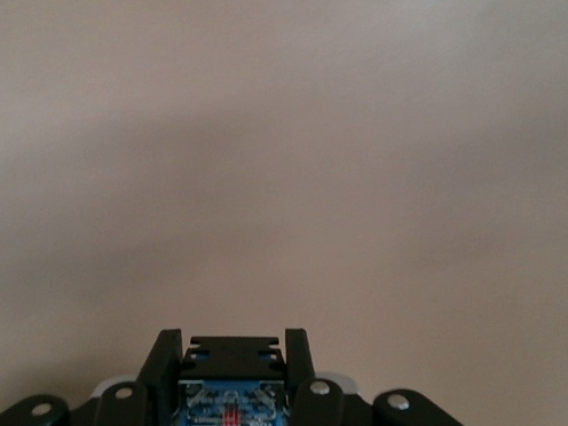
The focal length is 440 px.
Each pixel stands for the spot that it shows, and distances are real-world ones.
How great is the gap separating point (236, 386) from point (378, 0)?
30.6 centimetres

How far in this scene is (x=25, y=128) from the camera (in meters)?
0.352

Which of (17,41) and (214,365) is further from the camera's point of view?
(17,41)

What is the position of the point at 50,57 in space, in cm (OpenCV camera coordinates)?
(-18.6, -12.4, 33.6)

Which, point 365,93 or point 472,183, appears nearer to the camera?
point 365,93

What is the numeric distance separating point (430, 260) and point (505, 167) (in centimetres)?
10.1

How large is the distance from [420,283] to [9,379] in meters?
0.401

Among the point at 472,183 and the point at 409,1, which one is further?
the point at 472,183

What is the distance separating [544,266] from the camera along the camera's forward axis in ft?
1.337

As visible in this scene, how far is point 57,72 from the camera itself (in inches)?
13.38

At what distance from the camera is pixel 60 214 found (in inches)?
14.75

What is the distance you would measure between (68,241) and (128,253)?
0.178 ft

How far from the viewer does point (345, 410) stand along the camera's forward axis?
11.7 cm

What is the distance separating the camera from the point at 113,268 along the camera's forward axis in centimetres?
39.1

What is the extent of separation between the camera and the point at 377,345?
425 millimetres

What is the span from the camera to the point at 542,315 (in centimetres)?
42.2

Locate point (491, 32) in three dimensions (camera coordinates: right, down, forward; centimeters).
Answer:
(16.2, -14.1, 34.6)

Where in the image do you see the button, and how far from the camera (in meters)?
[230,401], 0.137 meters
